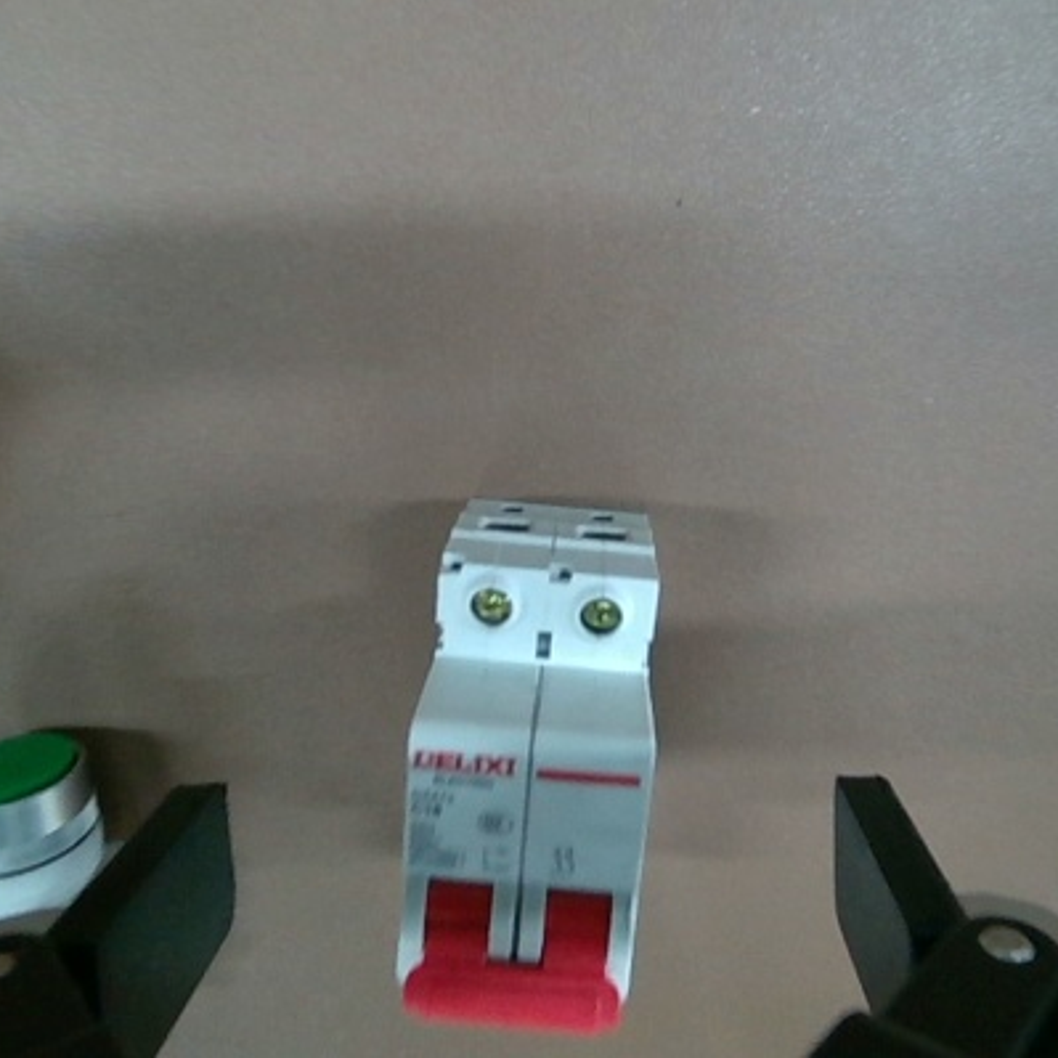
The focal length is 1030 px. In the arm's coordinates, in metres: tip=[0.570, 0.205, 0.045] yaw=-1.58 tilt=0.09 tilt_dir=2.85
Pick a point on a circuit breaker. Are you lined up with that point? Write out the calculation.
Circuit breaker: at (531, 751)
Spot straight below the gripper: (532, 799)
Offset right in the picture ~ 0.001 m
Offset up in the picture ~ 0.015 m
Picture right, in the arm's axes = (cos(yaw), sin(yaw)) = (cos(-1.58), sin(-1.58)) = (-0.009, -1.000)
Picture up, in the arm's axes = (-sin(yaw), cos(yaw)) = (1.000, -0.009)
Move = offset right * picture right + offset up * picture up = 0.001 * (-0.009, -1.000) + 0.015 * (1.000, -0.009) = (0.015, -0.001) m
New position = tip + move = (0.570, 0.205) + (0.015, -0.001) = (0.585, 0.204) m
Length of the move = sqrt(0.015**2 + (-0.001)**2) = 0.015 m
Lined up (within 0.02 m)? 0.015 < 0.02, so yes
